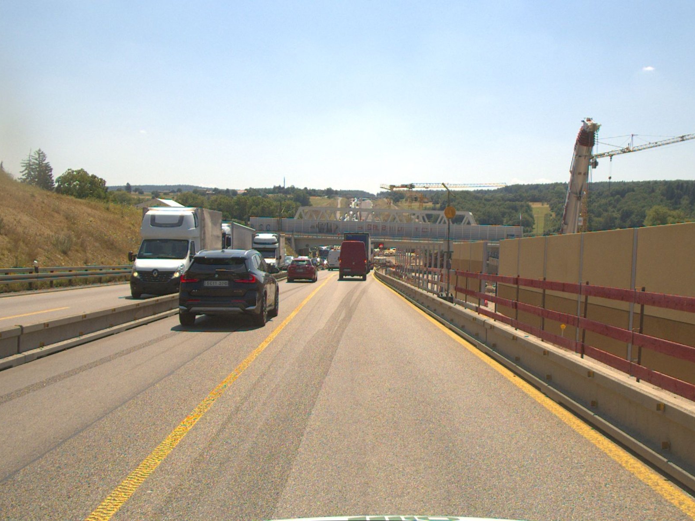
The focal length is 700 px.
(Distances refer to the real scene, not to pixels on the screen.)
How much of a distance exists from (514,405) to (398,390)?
1.39 m

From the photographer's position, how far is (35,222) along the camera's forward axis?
4683 cm

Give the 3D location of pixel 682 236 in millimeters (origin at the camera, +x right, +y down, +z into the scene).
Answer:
(8890, -601, 18391)

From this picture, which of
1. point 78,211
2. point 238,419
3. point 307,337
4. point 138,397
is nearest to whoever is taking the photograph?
point 238,419

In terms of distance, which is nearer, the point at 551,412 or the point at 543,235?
the point at 551,412

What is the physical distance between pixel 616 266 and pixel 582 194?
23252 millimetres

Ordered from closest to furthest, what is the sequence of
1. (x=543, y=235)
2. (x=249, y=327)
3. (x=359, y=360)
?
1. (x=359, y=360)
2. (x=249, y=327)
3. (x=543, y=235)

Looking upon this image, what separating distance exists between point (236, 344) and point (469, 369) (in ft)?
14.6

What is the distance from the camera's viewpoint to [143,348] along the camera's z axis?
37.8ft

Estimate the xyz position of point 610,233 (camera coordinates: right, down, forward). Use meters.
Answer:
(8.93, -0.86, 23.61)

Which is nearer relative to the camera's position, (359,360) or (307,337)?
(359,360)

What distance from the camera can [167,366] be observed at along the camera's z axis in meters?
9.71

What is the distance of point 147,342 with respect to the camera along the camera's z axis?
12.3 m

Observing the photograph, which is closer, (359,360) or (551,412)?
(551,412)

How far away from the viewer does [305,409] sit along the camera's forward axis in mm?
7029

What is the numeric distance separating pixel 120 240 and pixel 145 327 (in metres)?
48.2

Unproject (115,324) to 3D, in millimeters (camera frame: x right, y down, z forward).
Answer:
(-4407, 1170, 13473)

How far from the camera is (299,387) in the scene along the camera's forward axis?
8203 mm

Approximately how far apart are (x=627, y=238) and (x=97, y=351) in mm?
16978

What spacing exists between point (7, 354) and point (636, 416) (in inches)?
307

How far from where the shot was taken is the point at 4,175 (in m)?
52.3

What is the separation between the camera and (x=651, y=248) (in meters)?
20.3

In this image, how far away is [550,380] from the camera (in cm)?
812
